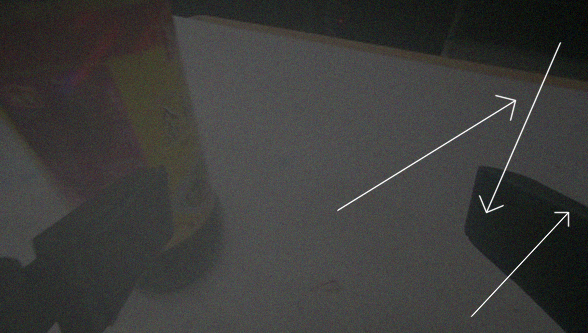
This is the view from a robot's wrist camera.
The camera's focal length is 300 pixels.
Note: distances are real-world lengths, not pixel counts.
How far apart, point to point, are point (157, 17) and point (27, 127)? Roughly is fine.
0.05m
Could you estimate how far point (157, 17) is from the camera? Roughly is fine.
0.09m
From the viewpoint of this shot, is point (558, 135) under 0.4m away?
yes
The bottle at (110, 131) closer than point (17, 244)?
yes
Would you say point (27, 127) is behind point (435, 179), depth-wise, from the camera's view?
no
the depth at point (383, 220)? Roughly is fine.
0.19m
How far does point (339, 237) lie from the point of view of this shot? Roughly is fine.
0.18m
